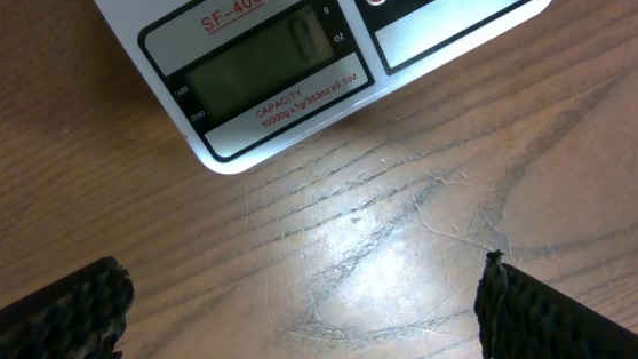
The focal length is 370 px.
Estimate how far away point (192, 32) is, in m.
0.129
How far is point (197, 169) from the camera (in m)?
0.163
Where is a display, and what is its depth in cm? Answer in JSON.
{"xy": [244, 74], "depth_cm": 13.6}
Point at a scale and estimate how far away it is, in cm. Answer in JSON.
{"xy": [272, 34], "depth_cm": 13.2}
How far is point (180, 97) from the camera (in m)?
0.136
